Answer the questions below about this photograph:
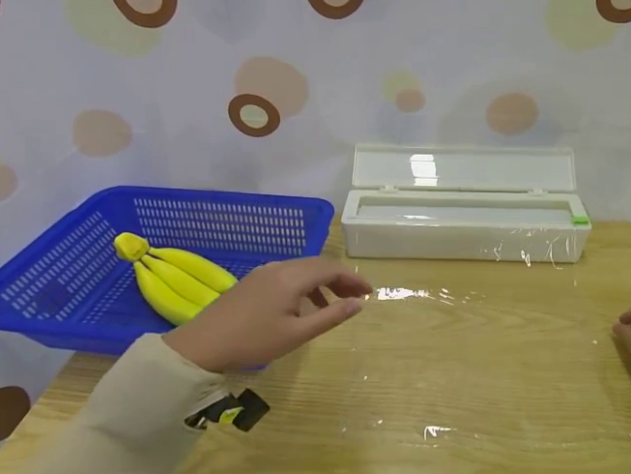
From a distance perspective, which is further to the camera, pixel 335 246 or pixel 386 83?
pixel 335 246

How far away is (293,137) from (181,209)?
7.81 inches

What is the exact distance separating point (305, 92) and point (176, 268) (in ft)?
1.032

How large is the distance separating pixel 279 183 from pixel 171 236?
0.174 metres

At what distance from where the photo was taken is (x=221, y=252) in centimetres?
70.8

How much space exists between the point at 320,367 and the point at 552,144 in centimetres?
47.3

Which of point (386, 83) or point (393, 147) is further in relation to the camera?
point (393, 147)

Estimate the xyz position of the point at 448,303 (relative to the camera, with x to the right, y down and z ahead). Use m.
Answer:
(0.172, 0.096, 0.611)

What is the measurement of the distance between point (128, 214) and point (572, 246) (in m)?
0.629

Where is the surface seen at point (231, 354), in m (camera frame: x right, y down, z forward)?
(-0.057, 0.091, 0.366)

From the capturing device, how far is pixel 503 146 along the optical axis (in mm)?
680

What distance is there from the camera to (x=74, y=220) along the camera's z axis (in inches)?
28.05

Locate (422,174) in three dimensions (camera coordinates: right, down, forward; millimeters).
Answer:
(465, -303, 2052)

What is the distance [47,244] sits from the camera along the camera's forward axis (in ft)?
2.202

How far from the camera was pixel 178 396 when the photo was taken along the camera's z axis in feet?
1.129

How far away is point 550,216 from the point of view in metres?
0.606

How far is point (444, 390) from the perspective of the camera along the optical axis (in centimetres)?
51.9

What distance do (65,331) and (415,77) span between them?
56.6 cm

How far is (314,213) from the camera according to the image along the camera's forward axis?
650 millimetres

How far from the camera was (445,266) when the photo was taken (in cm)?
67.2
